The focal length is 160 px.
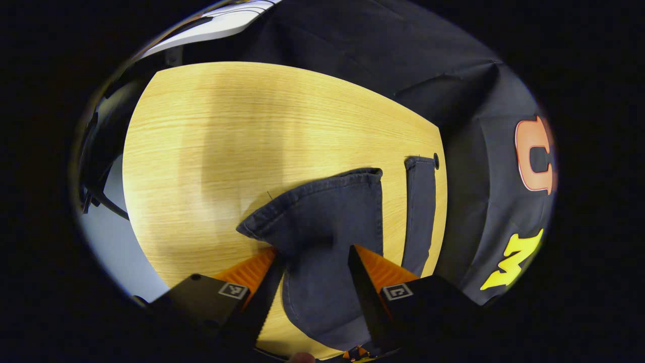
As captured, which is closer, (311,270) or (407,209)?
(311,270)

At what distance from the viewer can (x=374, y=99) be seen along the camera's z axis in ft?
0.806

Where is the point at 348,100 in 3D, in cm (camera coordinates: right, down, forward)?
(4.2, -14.3, 21.0)

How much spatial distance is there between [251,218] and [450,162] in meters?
0.676

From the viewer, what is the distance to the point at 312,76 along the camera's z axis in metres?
0.177

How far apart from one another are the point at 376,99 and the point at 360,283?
0.313m

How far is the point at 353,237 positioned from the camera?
19.8 centimetres

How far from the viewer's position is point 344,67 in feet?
1.615

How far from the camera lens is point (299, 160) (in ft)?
0.547

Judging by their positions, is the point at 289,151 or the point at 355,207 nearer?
the point at 289,151

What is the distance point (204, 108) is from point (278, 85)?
91 millimetres

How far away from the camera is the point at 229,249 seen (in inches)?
4.87

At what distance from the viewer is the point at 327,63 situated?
1.623 ft

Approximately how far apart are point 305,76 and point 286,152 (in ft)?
0.422

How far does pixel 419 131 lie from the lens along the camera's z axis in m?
0.346

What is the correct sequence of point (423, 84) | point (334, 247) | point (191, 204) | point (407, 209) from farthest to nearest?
1. point (423, 84)
2. point (407, 209)
3. point (334, 247)
4. point (191, 204)

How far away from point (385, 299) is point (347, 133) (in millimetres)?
206

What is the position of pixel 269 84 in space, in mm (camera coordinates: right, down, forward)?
(-59, -132, 146)

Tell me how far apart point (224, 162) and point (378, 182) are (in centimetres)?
19.8

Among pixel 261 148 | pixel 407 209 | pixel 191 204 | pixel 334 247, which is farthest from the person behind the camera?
pixel 407 209

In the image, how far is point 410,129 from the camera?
1.034 ft

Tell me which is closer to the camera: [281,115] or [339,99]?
[281,115]

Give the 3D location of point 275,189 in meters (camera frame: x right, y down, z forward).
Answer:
(-0.044, 0.005, 0.152)
